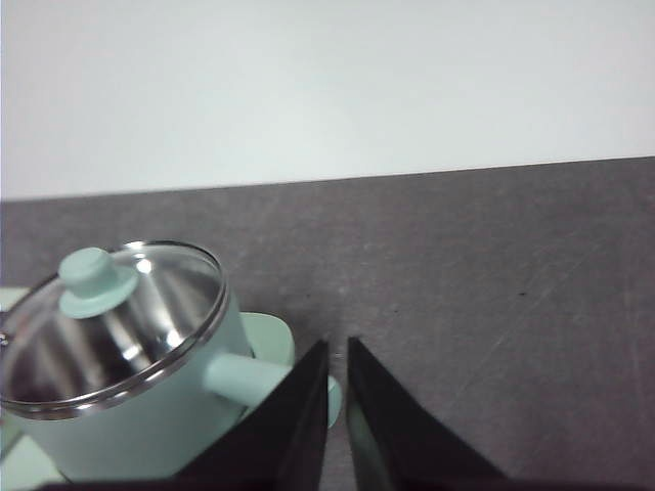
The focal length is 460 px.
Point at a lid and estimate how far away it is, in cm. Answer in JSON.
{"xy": [107, 326], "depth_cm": 28.5}
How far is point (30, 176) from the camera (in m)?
0.879
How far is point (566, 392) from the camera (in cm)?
36.9
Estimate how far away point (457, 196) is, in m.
0.647
